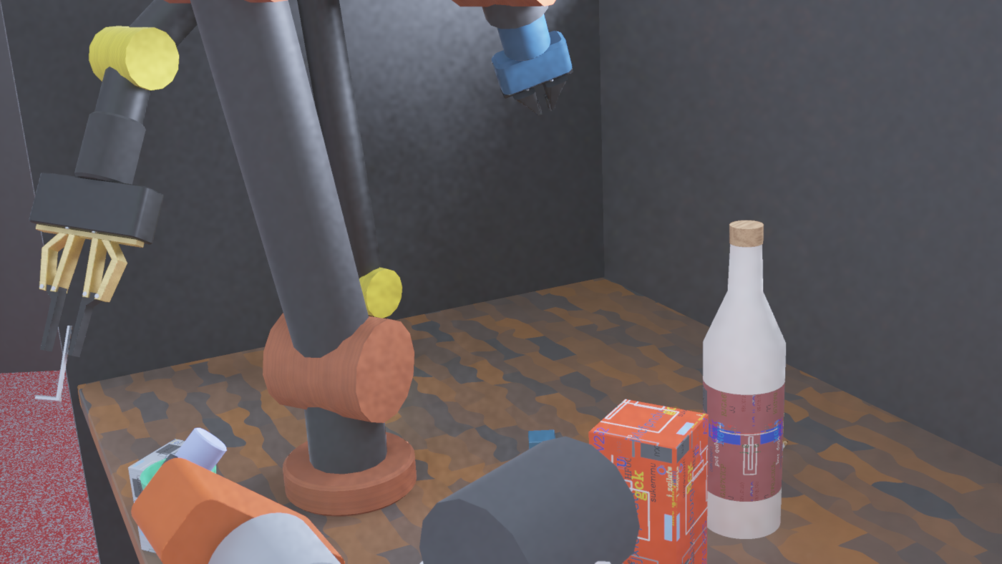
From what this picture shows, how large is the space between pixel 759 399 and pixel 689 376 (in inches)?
16.76

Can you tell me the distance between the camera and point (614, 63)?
5.718ft

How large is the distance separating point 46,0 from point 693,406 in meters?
0.939

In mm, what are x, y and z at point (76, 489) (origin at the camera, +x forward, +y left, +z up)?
(3160, 1179, -575)

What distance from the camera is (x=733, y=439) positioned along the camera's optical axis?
106.1cm

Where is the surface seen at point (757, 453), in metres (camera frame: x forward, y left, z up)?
(1.062, -0.239, -0.160)

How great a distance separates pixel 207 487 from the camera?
0.676m

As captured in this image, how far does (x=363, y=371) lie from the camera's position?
112.4cm

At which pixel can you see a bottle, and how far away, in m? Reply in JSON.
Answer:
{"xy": [744, 398], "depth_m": 1.045}

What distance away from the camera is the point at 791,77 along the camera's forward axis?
4.557 ft

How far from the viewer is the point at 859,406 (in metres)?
1.360

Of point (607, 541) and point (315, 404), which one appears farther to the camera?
point (315, 404)

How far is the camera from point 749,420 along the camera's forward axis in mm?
1051

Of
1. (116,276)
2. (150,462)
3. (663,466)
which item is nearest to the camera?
(663,466)

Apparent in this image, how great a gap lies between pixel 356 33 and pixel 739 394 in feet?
2.705

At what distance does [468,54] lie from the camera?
5.499ft

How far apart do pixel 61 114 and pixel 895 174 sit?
101.7cm
